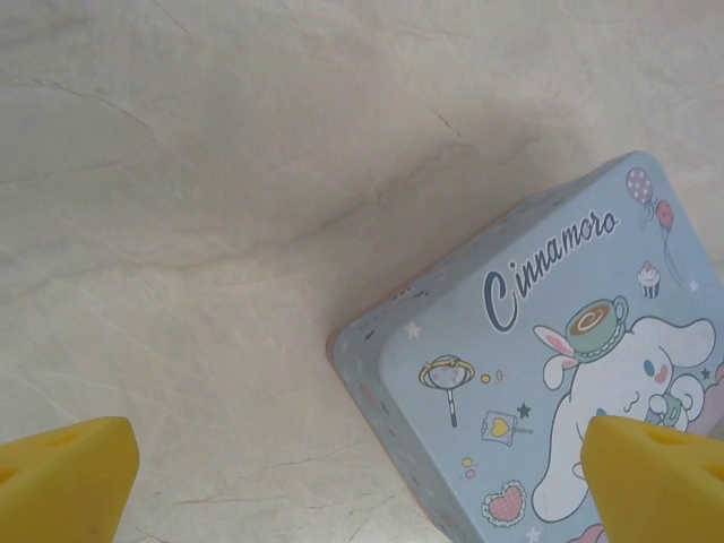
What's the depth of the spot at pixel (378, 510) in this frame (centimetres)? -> 22.5 centimetres, roughly.
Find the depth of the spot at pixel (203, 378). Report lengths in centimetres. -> Around 20.4 centimetres.
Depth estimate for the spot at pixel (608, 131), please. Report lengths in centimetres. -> Close to 30.8 centimetres.
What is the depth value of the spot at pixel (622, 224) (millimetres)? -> The spot at pixel (622, 224) sits about 199 millimetres away.
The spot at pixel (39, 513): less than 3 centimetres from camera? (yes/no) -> No
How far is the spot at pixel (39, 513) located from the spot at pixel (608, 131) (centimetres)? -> Close to 35.7 centimetres.
